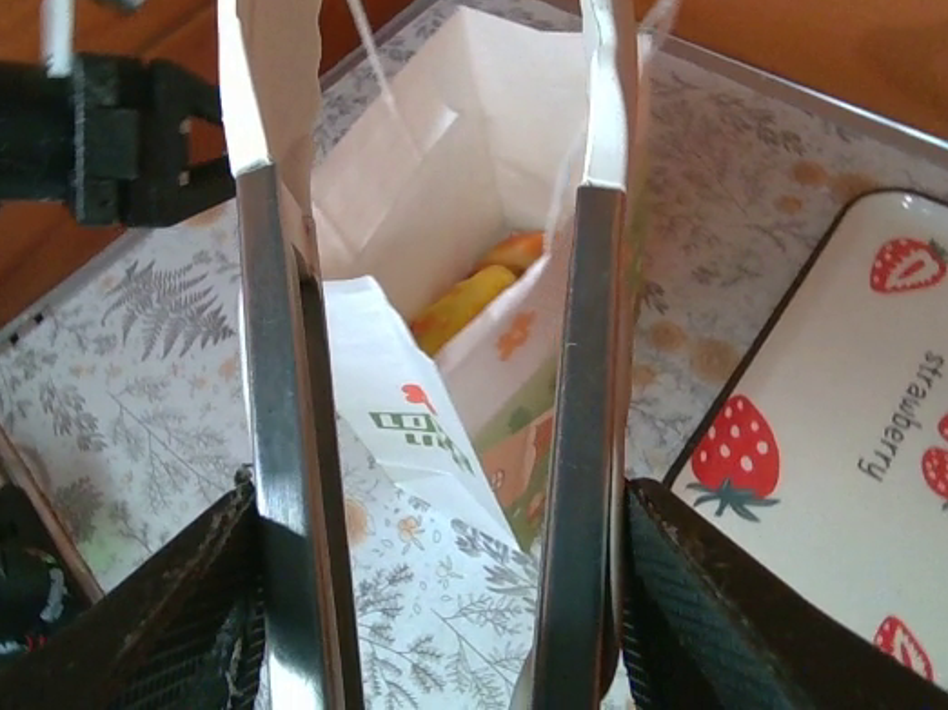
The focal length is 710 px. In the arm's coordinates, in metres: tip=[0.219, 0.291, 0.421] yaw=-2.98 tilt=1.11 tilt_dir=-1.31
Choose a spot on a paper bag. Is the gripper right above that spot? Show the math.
Paper bag: at (444, 147)
Spot straight below the gripper: below the picture
Offset right in the picture ≈ -0.035 m
Offset up in the picture ≈ 0.287 m
Picture right, in the arm's axes = (cos(yaw), sin(yaw)) = (cos(-2.98), sin(-2.98)) = (-0.987, -0.161)
Picture up, in the arm's axes = (-sin(yaw), cos(yaw)) = (0.161, -0.987)
Move = offset right × picture right + offset up × picture up = -0.035 × (-0.987, -0.161) + 0.287 × (0.161, -0.987) = (0.081, -0.278) m
New position = tip + move = (0.219, 0.291) + (0.081, -0.278) = (0.300, 0.013) m
Distance to move = √(0.081² + (-0.278)²) = 0.290 m
Lined up (within 0.02 m)? 0.290 ≥ 0.02, so no
